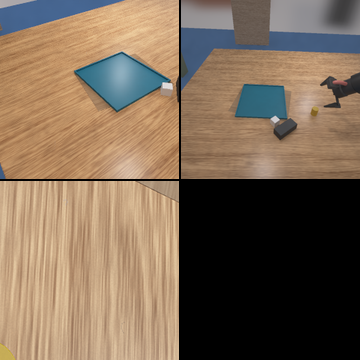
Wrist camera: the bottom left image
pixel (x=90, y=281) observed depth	295 mm
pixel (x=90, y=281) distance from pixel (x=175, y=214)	79 mm
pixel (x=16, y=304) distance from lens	270 mm
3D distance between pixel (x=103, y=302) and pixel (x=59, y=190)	68 mm
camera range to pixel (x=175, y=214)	333 mm
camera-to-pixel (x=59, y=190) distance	290 mm
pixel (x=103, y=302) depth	298 mm
